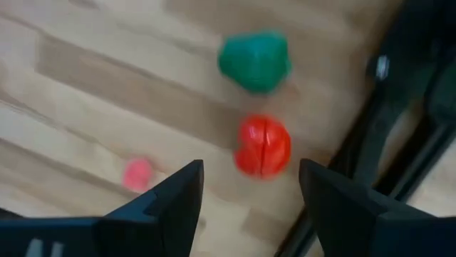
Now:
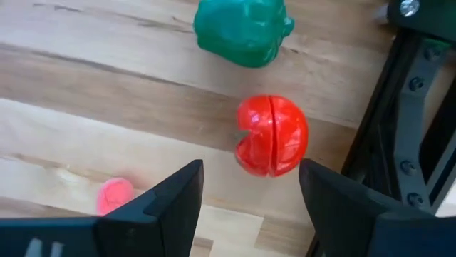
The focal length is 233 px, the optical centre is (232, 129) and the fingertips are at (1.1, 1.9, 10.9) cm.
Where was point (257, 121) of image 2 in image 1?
[254, 136]
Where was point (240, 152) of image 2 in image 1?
[237, 156]
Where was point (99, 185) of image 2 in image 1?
[125, 161]
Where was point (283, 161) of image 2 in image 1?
[268, 169]
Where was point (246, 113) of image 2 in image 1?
[246, 128]
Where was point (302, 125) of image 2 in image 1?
[286, 146]
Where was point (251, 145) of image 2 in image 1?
[246, 153]
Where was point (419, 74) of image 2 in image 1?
[383, 119]
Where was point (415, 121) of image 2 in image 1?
[375, 156]
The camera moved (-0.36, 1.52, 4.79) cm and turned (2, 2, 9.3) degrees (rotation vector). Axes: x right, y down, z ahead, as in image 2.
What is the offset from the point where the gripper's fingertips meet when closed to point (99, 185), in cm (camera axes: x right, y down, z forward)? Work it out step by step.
In image 1: (125, 161)
Lens distortion: small
Without the rotation = (125, 161) rotated by (-2, -2, -9.3) degrees = (122, 188)
Parallax in x = 122 - 99 = 23 px
Pixels from centre = 122 - 232 = -110 px
Depth = (focal length · move right - pixels from centre · move ahead) / parallax = (233 · (-0.36) - (-110) · 4.79) / 23 = (-83.88 - (-526.9)) / 23 = 443.02 / 23 = 19.3 cm
Right of the camera ≈ -11.2 cm
Down from the camera ≈ 4.7 cm
From the fingertips = (right, down, depth) - fingertips = (-11.2, 4.7, 19.3) - (1.1, 1.9, 10.9) = (-12.3, 2.8, 8.4) cm
Would the fingertips close on that exact spot? no
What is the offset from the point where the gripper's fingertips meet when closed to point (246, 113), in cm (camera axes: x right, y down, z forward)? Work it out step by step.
In image 1: (246, 128)
Lens distortion: small
Without the rotation = (246, 128) rotated by (-2, -2, -9.3) degrees = (238, 135)
Parallax in y = 135 - 113 = 22 px
Pixels from centre = 135 - 129 = 6 px
Depth = (focal length · move down - pixels from centre · move ahead) / parallax = (233 · 1.52 - 6 · 4.79) / 22 = (354.16 - 28.74) / 22 = 325.42 / 22 = 14.8 cm
Right of the camera = (x - centre x) · depth / focal length = (246 - 232) · 14.8 / 233 = 0.9 cm
Down from the camera = (y - centre y) · depth / focal length = (113 - 129) · 14.8 / 233 = -1.0 cm
From the fingertips = (right, down, depth) - fingertips = (0.9, -1.0, 14.8) - (1.1, 1.9, 10.9) = (-0.2, -2.9, 3.9) cm
Would the fingertips close on that exact spot? no
